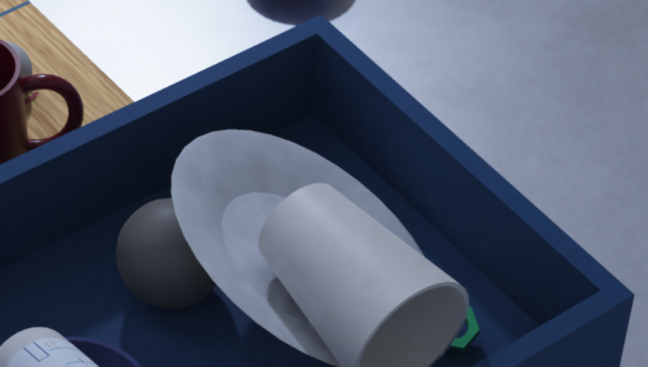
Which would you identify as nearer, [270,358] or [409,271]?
[409,271]

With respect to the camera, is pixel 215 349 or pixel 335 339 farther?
pixel 215 349

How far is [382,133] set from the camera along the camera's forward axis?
4.278 feet

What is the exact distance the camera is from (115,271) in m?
1.266

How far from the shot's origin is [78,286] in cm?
125.6

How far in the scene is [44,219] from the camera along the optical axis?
4.139 feet

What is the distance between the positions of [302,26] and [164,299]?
21.9cm

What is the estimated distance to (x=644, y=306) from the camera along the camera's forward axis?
4.143 feet

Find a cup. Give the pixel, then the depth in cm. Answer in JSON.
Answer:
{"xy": [361, 282], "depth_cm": 111.6}

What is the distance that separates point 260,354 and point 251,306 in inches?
3.24

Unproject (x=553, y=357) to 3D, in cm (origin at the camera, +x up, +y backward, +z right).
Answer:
(-9.8, -115.3, 13.0)

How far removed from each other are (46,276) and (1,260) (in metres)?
0.029

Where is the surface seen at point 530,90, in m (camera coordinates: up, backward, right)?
(0.064, -1.398, 0.142)

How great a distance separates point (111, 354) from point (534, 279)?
257 mm

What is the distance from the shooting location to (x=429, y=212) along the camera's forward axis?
129.8 cm

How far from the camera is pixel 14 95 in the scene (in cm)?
125.4

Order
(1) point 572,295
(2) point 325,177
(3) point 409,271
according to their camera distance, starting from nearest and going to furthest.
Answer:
(3) point 409,271 → (1) point 572,295 → (2) point 325,177

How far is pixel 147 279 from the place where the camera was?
1.206 meters
